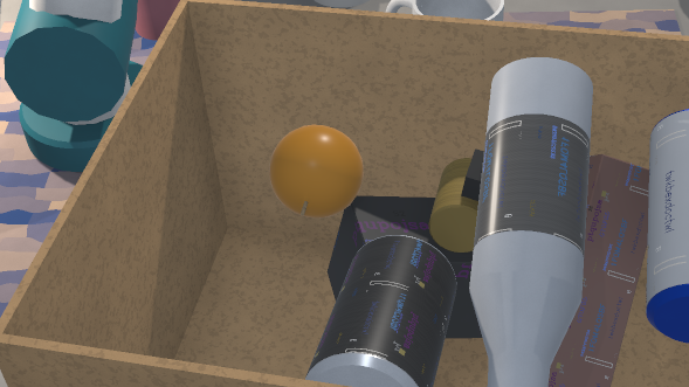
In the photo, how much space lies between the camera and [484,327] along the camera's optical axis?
57.2 centimetres

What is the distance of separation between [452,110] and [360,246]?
0.125 m

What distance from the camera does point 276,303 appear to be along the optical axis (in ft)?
2.675

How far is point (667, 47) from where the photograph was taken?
67.2cm

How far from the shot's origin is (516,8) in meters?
1.086

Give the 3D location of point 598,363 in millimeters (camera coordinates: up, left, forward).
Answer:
(-101, -152, 651)

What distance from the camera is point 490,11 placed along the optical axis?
940 mm

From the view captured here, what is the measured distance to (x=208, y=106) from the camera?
789 millimetres

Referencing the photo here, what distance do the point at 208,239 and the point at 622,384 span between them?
32.1 centimetres

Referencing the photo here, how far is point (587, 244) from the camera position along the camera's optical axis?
2.136 ft

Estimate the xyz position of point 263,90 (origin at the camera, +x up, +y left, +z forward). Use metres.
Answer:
(0.073, 0.057, 0.766)

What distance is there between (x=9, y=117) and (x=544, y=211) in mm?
596

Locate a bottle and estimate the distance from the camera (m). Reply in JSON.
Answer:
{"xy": [531, 225], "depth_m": 0.576}

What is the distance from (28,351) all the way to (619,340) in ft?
1.132

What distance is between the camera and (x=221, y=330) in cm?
79.9
